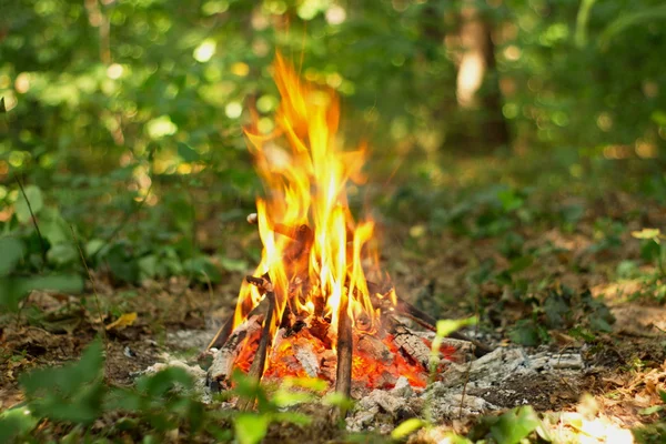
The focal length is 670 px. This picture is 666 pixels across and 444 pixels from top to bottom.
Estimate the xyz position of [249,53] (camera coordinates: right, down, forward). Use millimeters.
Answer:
(-886, -1777, 7031)

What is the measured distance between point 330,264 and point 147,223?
2685mm

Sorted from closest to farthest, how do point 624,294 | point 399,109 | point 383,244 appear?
point 624,294
point 383,244
point 399,109

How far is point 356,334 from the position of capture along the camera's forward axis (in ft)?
10.6

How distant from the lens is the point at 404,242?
6.20m

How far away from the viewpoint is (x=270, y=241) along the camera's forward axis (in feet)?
11.3

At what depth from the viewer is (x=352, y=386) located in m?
3.02

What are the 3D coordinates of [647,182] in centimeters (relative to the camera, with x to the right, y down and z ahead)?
(293, -37, 619)

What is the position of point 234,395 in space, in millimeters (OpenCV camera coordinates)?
(-421, 744, 2850)

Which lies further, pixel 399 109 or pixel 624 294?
pixel 399 109

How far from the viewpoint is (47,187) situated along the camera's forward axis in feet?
19.2

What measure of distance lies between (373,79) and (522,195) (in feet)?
15.2

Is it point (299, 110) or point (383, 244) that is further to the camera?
point (383, 244)

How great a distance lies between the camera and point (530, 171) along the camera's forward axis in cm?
929

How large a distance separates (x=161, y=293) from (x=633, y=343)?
9.84 ft

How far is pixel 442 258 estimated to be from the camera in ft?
18.8

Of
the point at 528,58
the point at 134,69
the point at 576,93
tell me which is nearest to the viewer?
the point at 134,69

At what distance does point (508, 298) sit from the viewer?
4246 mm

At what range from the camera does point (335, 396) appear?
2445mm

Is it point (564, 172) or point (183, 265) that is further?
point (564, 172)

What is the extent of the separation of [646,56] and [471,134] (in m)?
4.60

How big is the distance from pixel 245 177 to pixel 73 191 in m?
1.74

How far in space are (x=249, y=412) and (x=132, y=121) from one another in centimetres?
615
